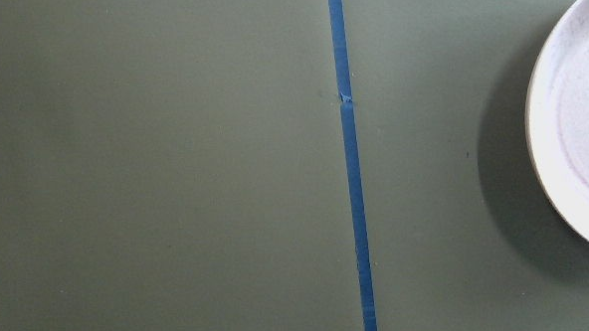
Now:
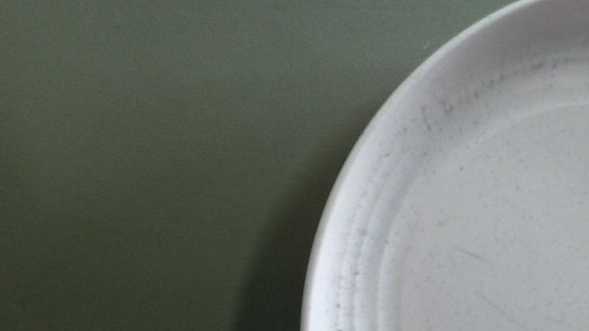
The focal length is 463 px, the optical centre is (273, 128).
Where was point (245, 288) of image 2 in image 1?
[483, 115]
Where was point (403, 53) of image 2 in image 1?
out of view
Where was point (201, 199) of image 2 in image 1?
[461, 74]
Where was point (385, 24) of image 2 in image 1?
out of view
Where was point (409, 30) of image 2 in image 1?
out of view
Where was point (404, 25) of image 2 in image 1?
out of view
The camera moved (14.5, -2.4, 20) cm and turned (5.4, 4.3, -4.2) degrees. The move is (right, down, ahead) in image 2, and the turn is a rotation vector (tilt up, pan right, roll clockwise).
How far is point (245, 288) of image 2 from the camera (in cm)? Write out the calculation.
Same point in image 1: (483, 115)
Lens distortion: small
Corrected for the turn = (483, 115) rotated by (-5.4, -4.3, 4.2) degrees = (442, 172)
Parallax in x = 442 - 245 = 197 px
Pixels from centre = 442 - 273 = 169 px
Depth = (focal length · move right - pixels from centre · move ahead) / parallax = (463 · 14.5 - 169 · 20) / 197 = (6713.5 - 3380) / 197 = 3333.5 / 197 = 16.9 cm
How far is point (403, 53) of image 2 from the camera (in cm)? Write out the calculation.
Same point in image 1: out of view, so can't triangulate
Depth by eye ≈ 17.4 cm
